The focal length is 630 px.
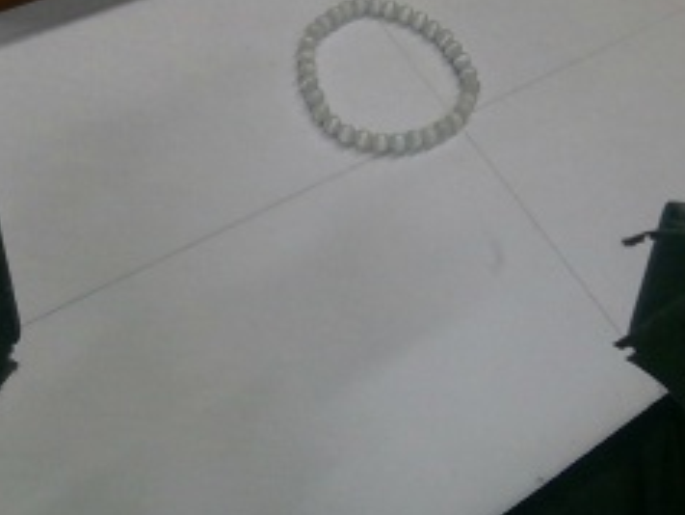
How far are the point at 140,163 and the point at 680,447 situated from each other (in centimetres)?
18.0

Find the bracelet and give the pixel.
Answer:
[385,73]

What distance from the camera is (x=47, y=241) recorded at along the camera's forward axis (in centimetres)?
17.0

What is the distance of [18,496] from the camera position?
0.143m

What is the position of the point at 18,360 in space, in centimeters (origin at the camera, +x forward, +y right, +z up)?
(15.5, -8.5, -2.7)

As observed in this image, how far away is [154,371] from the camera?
16.2 cm

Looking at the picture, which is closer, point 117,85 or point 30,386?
point 30,386

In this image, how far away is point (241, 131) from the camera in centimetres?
19.9

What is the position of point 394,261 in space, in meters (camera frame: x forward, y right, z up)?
(0.192, 0.015, -0.001)

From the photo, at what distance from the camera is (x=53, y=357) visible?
158 millimetres

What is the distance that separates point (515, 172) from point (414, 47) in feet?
0.189

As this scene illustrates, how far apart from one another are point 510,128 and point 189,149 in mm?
109

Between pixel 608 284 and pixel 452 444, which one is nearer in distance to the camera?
pixel 452 444

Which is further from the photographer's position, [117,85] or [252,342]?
[117,85]

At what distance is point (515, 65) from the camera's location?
235mm

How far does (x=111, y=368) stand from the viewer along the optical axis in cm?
16.0

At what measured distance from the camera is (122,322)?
166 millimetres

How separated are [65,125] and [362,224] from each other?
3.79 inches
